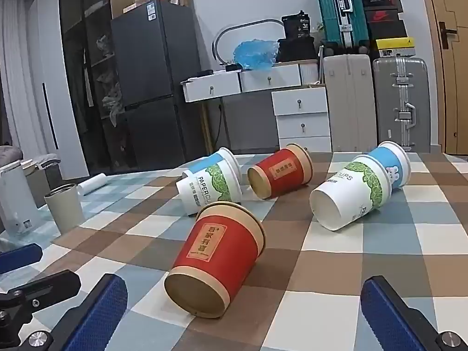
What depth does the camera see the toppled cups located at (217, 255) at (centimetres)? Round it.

I'd say 22 cm.

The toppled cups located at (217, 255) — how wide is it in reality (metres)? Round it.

Close to 0.06 m.

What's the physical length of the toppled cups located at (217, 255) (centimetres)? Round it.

It measures roughly 10 cm.

